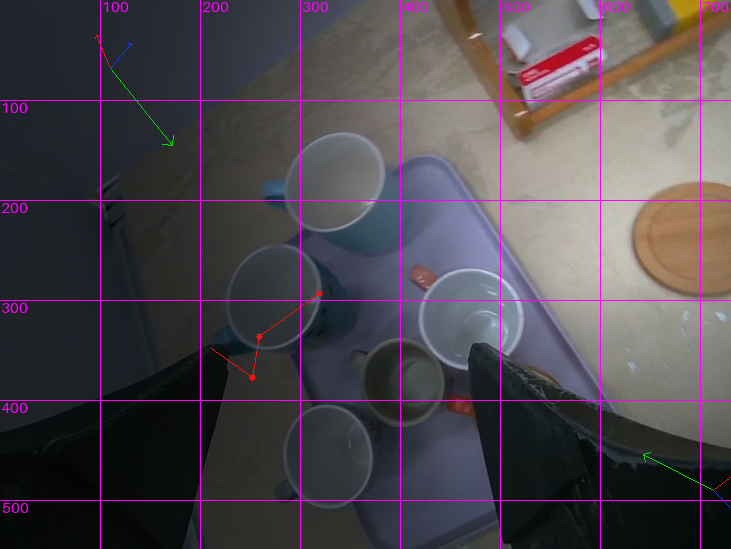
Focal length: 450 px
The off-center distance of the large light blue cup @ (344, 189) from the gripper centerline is 0.5 inches to the left.
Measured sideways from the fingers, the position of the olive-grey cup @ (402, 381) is 1.4 inches to the right.
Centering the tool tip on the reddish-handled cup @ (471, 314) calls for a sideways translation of 3.7 inches to the right.
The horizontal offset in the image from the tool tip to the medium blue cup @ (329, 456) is 1.0 inches to the left.
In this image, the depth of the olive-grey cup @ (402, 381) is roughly 15.2 inches.
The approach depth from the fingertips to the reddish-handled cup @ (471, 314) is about 5.8 inches.
